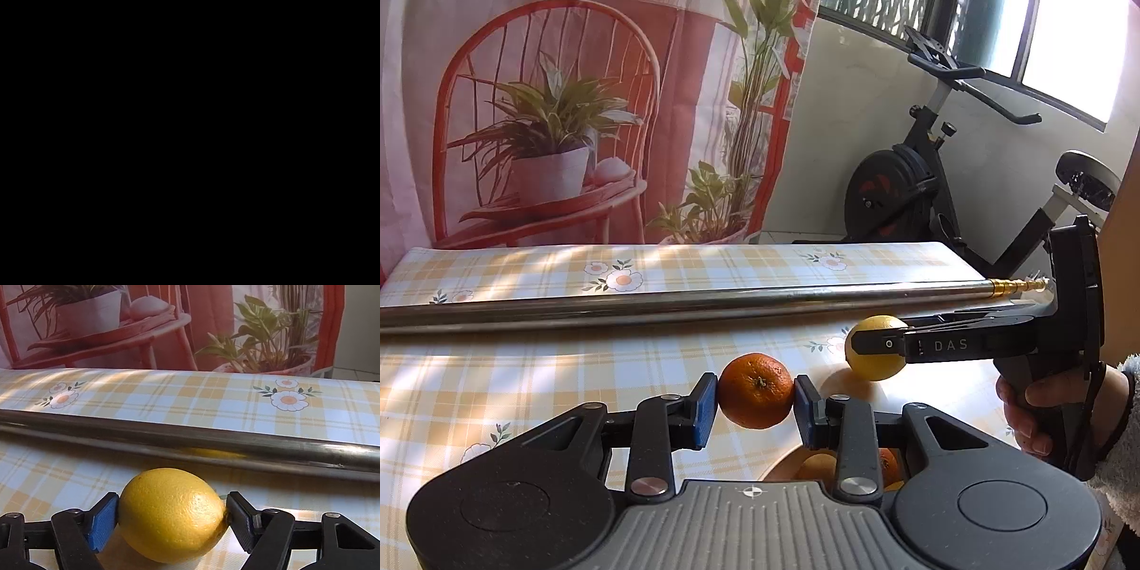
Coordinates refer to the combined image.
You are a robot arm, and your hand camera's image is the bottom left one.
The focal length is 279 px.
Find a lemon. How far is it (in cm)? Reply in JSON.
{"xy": [171, 513], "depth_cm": 11.4}
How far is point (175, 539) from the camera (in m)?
0.113
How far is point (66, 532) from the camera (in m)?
0.077
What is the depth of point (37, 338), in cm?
53.3
